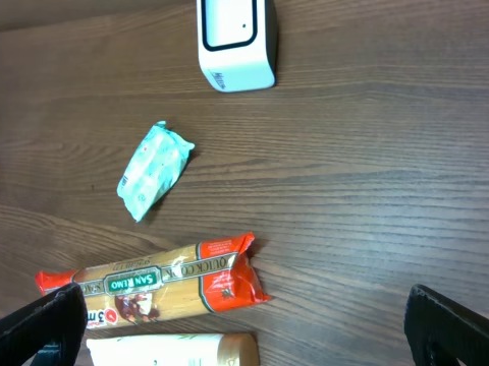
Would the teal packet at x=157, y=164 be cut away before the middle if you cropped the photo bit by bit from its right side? no
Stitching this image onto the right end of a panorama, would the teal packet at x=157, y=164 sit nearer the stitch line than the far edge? yes
